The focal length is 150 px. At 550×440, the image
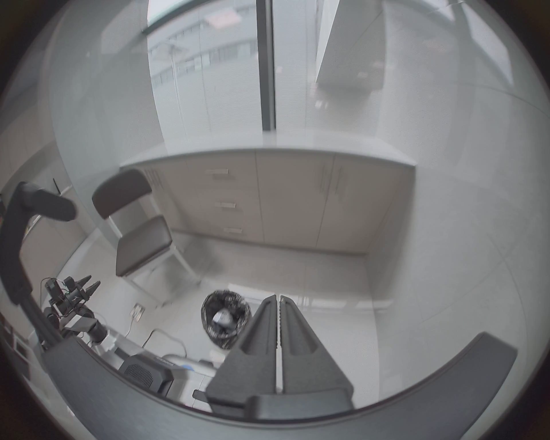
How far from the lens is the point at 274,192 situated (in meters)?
0.810

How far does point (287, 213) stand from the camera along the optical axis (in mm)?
889

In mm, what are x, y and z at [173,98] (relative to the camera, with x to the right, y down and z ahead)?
(-947, -1127, 956)

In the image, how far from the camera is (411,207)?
1.863ft

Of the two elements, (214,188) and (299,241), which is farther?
(299,241)

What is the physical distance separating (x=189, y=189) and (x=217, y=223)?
0.321 m

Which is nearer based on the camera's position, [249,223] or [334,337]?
[334,337]

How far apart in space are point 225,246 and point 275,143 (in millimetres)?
923

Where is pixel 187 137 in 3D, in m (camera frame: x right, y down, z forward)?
(-0.858, -0.809, 1.200)

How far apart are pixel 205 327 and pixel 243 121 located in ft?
4.491

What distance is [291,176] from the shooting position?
732 mm

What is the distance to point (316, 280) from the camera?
3.205ft

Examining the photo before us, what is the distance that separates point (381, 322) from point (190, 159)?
1476 millimetres

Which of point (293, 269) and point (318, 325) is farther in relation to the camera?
point (293, 269)

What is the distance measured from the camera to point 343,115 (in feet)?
2.815

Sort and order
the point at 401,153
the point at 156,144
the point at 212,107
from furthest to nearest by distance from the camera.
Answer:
the point at 156,144
the point at 212,107
the point at 401,153

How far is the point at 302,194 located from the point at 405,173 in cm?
55.3

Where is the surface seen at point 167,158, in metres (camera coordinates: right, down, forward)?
(-0.689, -0.397, 0.779)

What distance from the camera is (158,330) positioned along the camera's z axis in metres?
0.665

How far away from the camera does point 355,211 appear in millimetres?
785

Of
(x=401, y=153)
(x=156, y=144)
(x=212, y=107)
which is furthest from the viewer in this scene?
(x=156, y=144)

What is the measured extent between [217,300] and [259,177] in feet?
2.233

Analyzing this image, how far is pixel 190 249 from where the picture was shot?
3.963ft
